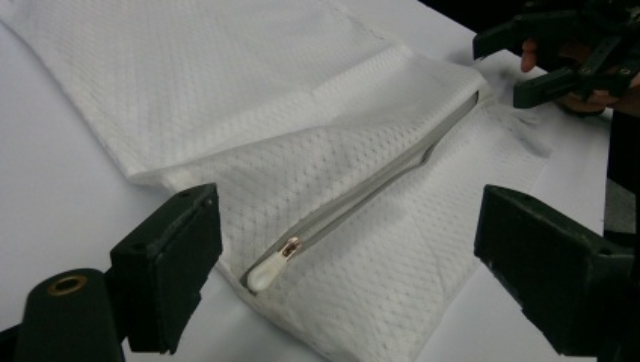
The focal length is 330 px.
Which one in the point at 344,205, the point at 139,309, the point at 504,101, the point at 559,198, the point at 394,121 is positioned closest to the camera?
the point at 139,309

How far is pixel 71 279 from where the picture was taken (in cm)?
6.3

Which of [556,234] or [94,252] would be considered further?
[94,252]

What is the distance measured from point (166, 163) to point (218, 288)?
3.14 inches

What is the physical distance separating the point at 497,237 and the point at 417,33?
1.117ft

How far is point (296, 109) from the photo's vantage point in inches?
9.60

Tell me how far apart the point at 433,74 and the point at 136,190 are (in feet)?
0.899

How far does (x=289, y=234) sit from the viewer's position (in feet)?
0.533

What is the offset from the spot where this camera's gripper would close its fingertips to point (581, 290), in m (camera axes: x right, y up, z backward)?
(0.042, -0.014, 0.049)

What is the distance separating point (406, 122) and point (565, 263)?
6.34 inches

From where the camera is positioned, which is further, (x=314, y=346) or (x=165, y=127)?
(x=165, y=127)

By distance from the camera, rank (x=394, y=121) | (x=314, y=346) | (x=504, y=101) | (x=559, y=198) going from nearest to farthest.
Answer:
1. (x=314, y=346)
2. (x=394, y=121)
3. (x=559, y=198)
4. (x=504, y=101)

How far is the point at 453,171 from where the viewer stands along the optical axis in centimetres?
25.1

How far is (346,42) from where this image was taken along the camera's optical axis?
31.8cm

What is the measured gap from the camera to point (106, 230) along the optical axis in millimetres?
162

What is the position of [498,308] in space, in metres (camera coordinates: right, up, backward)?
(0.107, -0.076, -0.195)

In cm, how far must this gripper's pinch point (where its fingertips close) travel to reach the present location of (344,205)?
7.0

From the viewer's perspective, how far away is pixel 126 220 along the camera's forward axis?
167mm

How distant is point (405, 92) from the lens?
0.955 ft

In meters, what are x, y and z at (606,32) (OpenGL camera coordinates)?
(0.242, 0.126, -0.276)

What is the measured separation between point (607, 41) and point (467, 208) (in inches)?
7.58

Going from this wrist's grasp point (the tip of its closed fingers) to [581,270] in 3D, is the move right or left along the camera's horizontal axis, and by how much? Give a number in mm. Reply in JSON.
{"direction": "right", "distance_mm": 42}

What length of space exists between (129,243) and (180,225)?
1.1 centimetres

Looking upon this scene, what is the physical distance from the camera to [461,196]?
238mm

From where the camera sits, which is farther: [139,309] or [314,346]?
[314,346]

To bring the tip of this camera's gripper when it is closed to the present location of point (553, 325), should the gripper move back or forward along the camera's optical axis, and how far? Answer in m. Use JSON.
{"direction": "back", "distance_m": 0.043}

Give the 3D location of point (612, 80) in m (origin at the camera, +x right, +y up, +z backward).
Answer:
(0.231, 0.080, -0.258)
